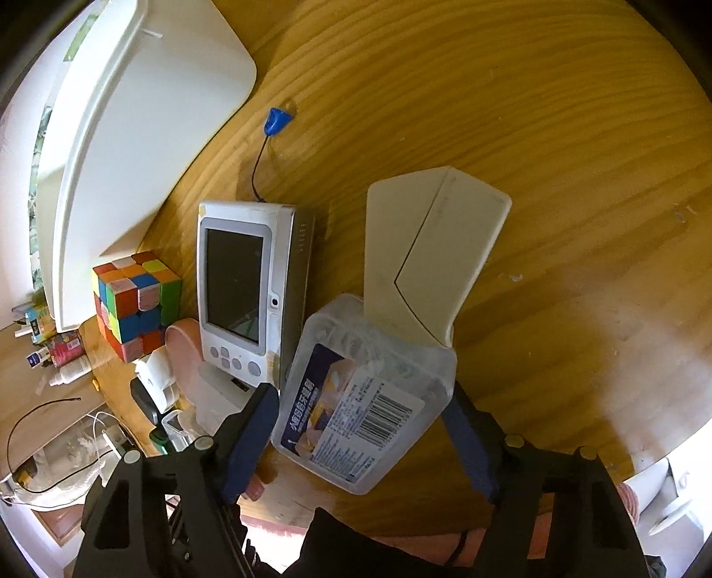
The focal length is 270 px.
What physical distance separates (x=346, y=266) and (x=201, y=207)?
0.073m

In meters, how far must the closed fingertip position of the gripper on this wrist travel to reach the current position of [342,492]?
0.107

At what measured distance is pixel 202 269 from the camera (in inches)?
4.45

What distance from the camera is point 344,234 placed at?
11.3 centimetres

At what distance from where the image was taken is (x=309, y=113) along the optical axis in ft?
0.323

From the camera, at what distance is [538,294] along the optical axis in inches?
3.69

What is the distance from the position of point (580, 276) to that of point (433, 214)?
0.227 feet

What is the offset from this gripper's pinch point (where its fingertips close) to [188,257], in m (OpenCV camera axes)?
(-0.112, -0.073, 0.020)

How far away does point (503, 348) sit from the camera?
0.105 meters

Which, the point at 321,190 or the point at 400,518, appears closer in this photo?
the point at 321,190

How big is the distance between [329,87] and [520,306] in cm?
12.6

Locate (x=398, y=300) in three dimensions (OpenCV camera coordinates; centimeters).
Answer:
(1.2, -0.4, 8.9)

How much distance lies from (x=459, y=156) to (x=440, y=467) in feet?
0.514

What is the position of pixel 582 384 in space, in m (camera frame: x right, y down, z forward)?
(0.105, 0.033, 0.096)

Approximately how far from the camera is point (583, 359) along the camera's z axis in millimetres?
93

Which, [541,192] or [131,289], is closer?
[541,192]

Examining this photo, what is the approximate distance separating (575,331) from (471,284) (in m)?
0.061

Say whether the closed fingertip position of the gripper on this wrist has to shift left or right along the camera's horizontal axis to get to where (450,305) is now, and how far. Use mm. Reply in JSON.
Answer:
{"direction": "right", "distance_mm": 27}

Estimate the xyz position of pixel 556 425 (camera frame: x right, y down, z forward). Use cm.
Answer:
(10.0, 5.7, 10.6)

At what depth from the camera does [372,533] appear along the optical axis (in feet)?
0.606

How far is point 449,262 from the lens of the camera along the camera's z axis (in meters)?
0.079

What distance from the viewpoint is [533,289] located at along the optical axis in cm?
9.4

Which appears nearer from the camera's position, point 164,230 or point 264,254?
point 264,254

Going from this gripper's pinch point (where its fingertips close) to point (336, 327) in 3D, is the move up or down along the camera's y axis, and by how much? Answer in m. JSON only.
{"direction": "up", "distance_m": 0.032}

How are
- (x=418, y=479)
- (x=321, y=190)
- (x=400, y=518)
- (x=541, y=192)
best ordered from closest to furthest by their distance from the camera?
(x=541, y=192), (x=321, y=190), (x=418, y=479), (x=400, y=518)

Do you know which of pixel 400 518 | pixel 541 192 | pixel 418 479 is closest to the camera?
pixel 541 192

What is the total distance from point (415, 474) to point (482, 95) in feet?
0.644
